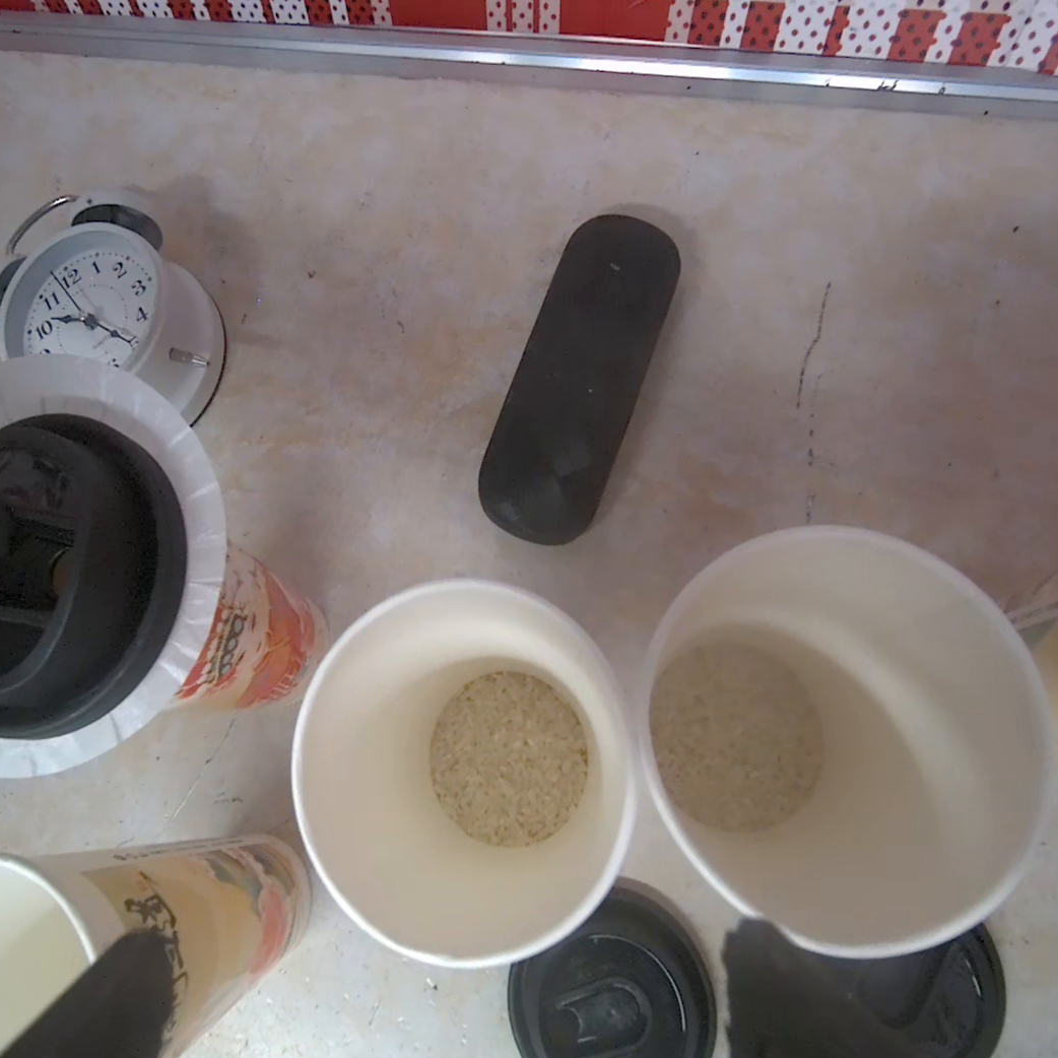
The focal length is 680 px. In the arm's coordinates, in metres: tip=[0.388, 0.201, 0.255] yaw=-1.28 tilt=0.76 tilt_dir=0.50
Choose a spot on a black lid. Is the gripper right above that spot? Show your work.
Black lid: at (88, 589)
Going straight down, the gripper lands at: (509, 901)
Offset right in the picture ≈ -0.105 m
Offset up in the picture ≈ 0.073 m
Picture right, in the arm's axes = (cos(yaw), sin(yaw)) = (cos(-1.28), sin(-1.28)) = (0.287, -0.958)
Picture up, in the arm's axes = (-sin(yaw), cos(yaw)) = (0.958, 0.287)
Move = offset right × picture right + offset up × picture up = -0.105 × (0.287, -0.958) + 0.073 × (0.958, 0.287) = (0.040, 0.122) m
New position = tip + move = (0.388, 0.201) + (0.040, 0.122) = (0.428, 0.323) m
Distance to move = √(0.040² + 0.122²) = 0.128 m
Lined up (within 0.02 m)? 0.128 ≥ 0.02, so no
